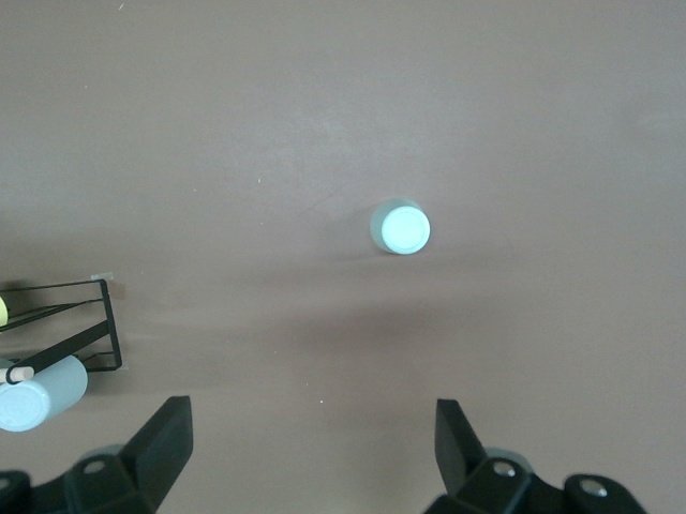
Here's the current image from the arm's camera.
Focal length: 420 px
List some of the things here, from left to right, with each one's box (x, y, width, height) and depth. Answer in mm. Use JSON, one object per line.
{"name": "light blue cup", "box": [0, 356, 88, 76], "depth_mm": 449}
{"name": "black metal rack", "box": [0, 279, 122, 105], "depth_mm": 592}
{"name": "light blue cup", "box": [370, 198, 61, 57], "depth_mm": 481}

